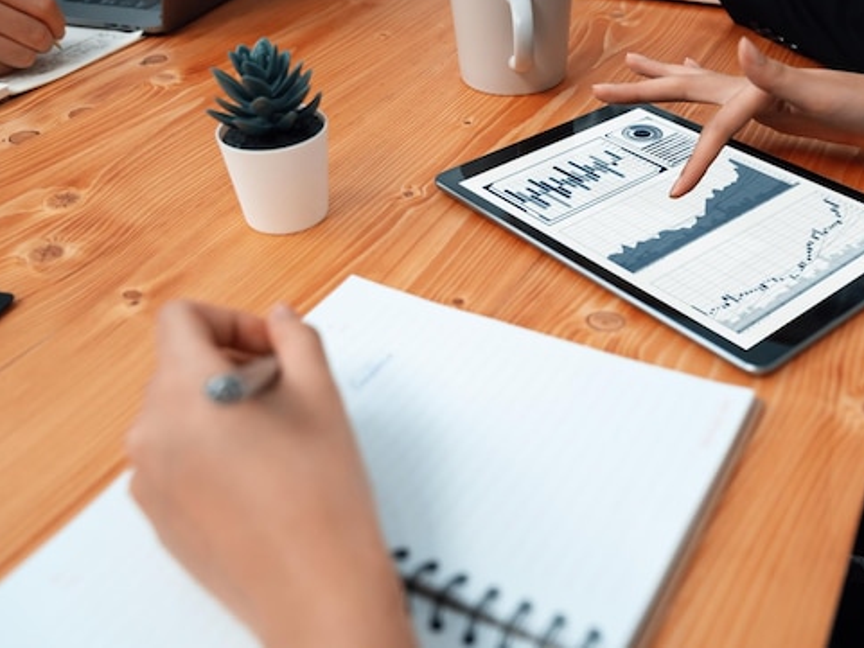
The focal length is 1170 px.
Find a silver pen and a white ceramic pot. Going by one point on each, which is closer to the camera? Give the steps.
Silver pen: at (243, 381), depth ≈ 44.8 cm
White ceramic pot: at (281, 182), depth ≈ 59.9 cm
Depths: 44.8 < 59.9
Answer: silver pen
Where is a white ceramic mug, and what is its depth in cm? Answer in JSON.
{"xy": [512, 13], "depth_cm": 70.0}
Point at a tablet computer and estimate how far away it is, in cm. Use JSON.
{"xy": [703, 237], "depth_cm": 59.8}
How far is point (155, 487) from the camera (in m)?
0.444
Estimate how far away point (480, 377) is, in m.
0.517
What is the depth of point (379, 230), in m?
0.621
